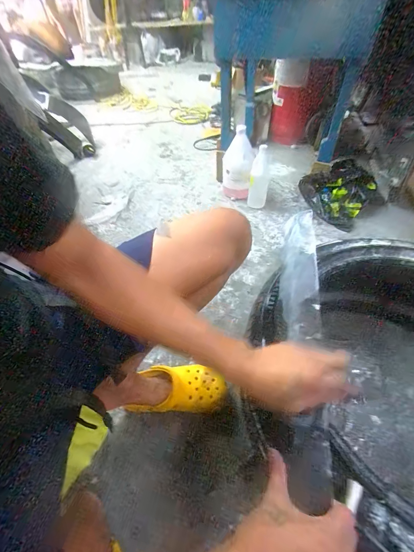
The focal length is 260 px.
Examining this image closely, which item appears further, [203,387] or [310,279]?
[203,387]

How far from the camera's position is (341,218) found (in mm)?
1153

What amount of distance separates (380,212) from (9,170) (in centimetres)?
133.6

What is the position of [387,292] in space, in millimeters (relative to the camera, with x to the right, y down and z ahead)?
(476, 43, 686)

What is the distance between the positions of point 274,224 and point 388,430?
2.581 feet

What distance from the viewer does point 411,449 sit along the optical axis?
0.577 m

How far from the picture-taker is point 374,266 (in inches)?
25.74

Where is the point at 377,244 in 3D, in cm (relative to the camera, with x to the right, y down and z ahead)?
(43.4, -8.0, 66.1)

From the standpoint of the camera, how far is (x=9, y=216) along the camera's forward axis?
10.28 inches

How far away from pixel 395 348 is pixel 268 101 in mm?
1657

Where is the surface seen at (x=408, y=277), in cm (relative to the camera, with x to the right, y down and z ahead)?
(50.6, 0.5, 65.2)

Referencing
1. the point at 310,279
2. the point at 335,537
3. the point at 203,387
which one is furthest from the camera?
the point at 203,387

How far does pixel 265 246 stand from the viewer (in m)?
1.049

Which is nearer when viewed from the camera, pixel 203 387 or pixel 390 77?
pixel 203 387

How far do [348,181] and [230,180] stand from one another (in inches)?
21.29

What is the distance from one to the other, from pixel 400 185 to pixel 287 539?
1.343 metres

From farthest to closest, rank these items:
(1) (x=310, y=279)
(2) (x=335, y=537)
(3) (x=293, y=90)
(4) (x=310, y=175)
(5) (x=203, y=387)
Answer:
(3) (x=293, y=90) > (4) (x=310, y=175) > (5) (x=203, y=387) > (1) (x=310, y=279) > (2) (x=335, y=537)

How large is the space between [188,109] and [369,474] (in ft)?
9.113

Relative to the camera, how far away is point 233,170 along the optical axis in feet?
4.149

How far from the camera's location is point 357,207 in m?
1.132

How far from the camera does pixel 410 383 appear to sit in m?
0.663

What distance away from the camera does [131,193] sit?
4.471 feet

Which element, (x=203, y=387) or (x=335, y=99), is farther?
(x=335, y=99)
